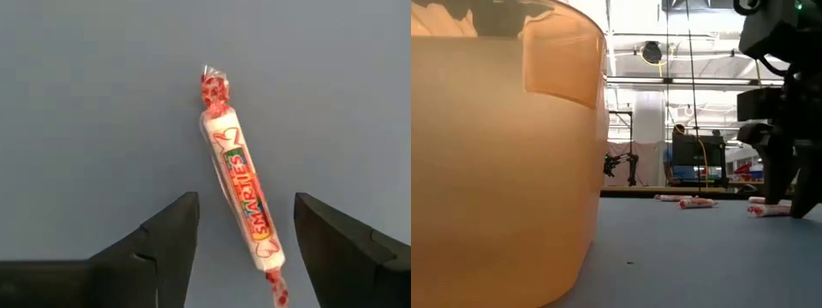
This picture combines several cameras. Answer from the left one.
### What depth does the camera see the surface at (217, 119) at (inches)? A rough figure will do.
The depth is 4 in.

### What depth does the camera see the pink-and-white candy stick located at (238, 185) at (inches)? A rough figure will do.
The depth is 4 in.

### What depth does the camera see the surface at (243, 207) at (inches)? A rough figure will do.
The depth is 4 in.

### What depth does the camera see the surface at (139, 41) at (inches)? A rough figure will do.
The depth is 4 in.

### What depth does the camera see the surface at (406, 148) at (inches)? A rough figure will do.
The depth is 5 in.

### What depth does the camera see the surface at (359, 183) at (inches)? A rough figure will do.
The depth is 5 in.

